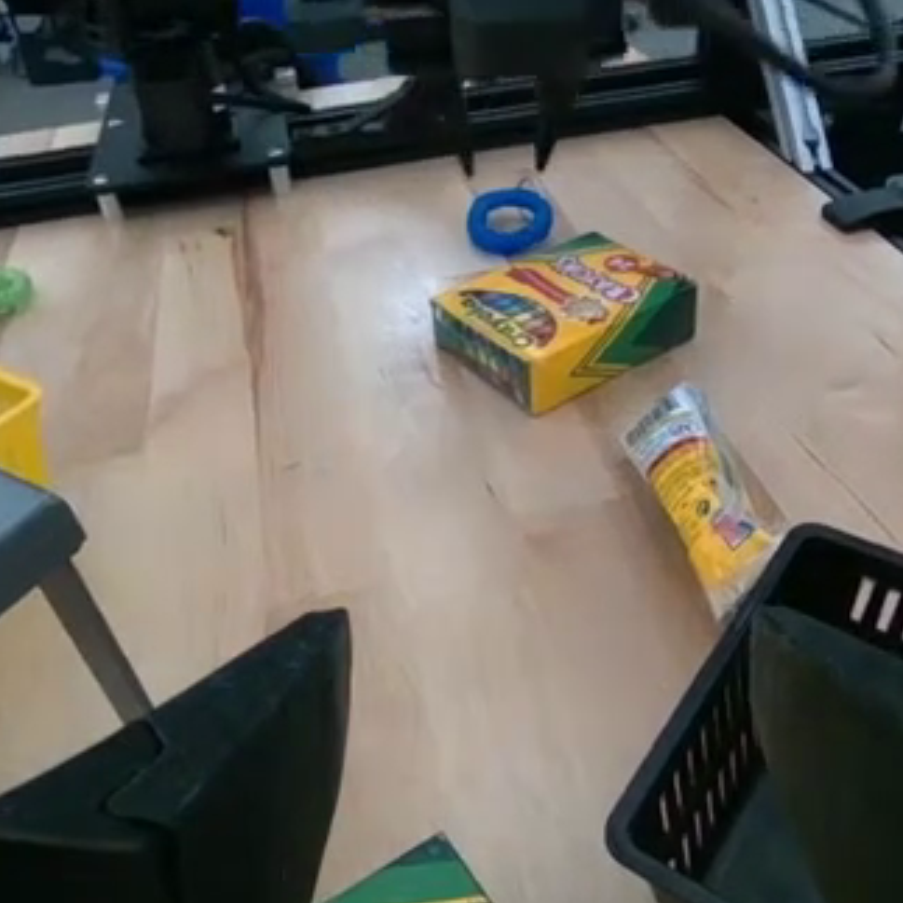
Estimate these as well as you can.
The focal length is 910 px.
Query: how far in front of the tool tip is the yellow-and-green crayon box at (568, 317), along the approach
Result: 0.29 meters more.
Query: aligned with the yellow-and-green crayon box at (568, 317) within 0.015 meters?
Result: No
Query: Is the fingertip distance to the small packet shorter than 0.38 meters?
Result: Yes
